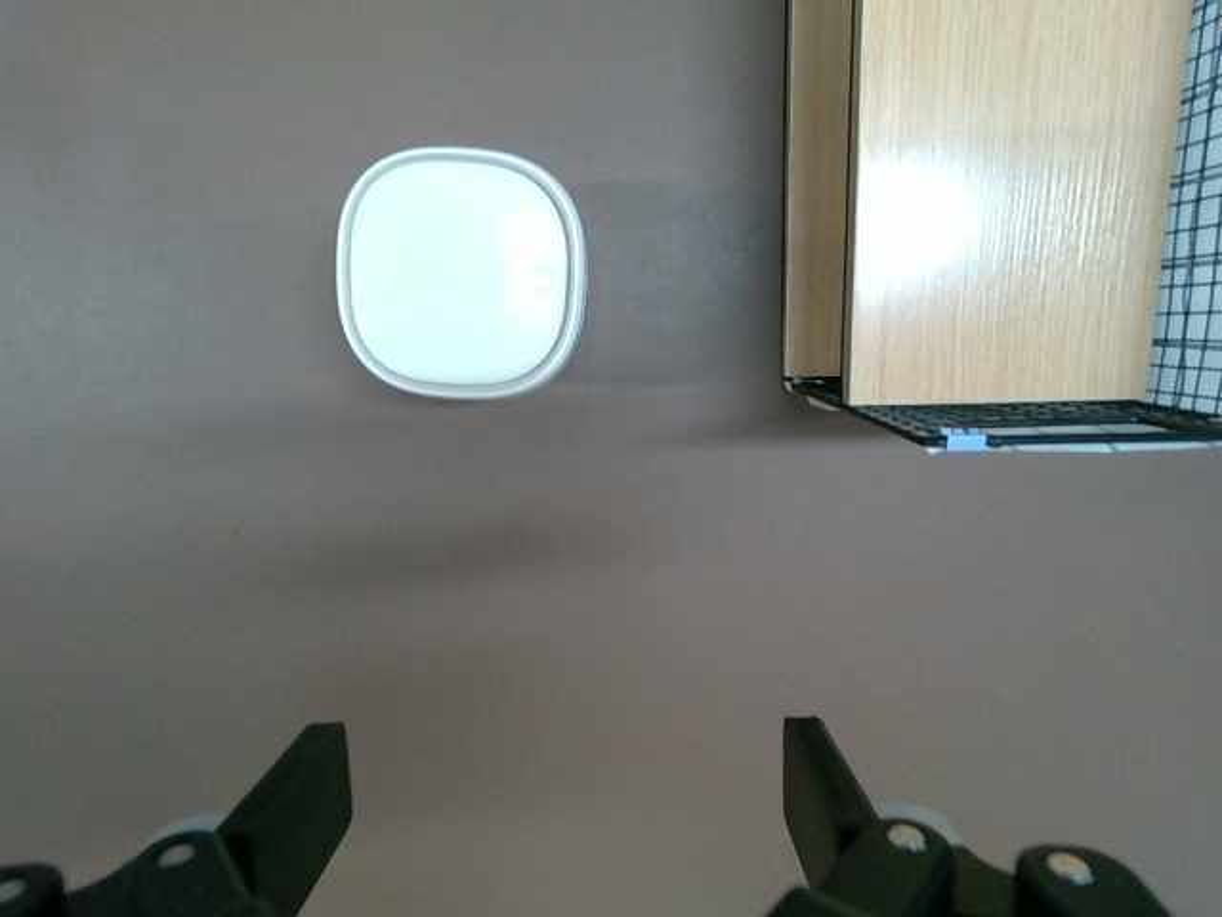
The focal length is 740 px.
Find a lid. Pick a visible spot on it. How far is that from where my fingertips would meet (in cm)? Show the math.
Where the fingertips would meet: pixel (573, 712), depth ≈ 15.5 cm
Lid: pixel (463, 272), depth ≈ 38.6 cm
Forward = object depth - fingertip depth = 38.6 - 15.5 = 23.1 cm
Right of the fingertips ≈ -7.2 cm
Down from the fingertips ≈ -15.2 cm
Distance = sqrt(forward^2 + right^2 + down^2) = sqrt(23.1^2 + (-7.2)^2 + (-15.2)^2) = 28.6 cm
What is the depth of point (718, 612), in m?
0.569
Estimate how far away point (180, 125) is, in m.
0.500
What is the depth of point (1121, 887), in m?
0.084
